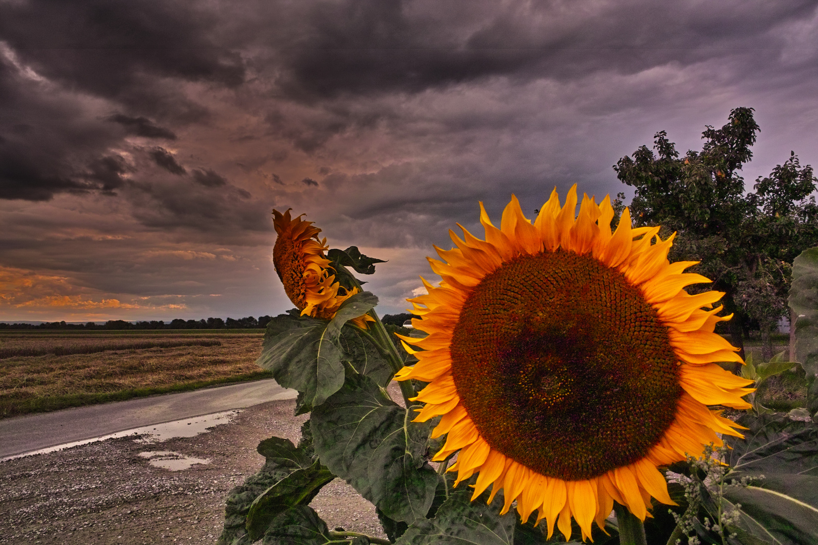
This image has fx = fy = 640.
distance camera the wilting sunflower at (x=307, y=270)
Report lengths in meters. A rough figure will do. 1.03
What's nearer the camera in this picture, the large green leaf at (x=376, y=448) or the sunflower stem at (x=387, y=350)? large green leaf
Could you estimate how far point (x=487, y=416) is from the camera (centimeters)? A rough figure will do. 67
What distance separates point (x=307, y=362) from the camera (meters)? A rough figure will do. 0.93
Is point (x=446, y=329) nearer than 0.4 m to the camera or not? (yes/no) no
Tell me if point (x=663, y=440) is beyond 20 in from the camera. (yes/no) yes
